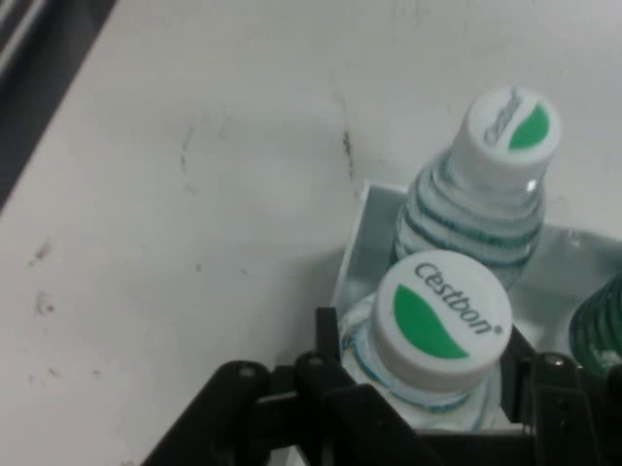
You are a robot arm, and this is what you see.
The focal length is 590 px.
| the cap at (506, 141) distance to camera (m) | 0.195 |
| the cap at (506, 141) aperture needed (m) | 0.031 |
